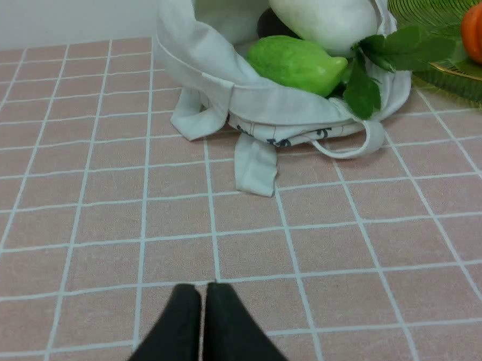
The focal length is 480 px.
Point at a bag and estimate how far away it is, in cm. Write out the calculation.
Pixel: (282, 117)
Endpoints: (153, 44), (367, 153)
Size in the image = √((367 - 153)² + (153 - 44)²) = 240 px
Physical size ≈ 17.6 cm
Depth = focal length · physical size / size in the image = 480 · 17.6 / 240 = 35.2 cm
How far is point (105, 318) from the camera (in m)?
0.278
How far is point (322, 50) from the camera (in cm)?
37.6
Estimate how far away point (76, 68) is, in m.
0.511
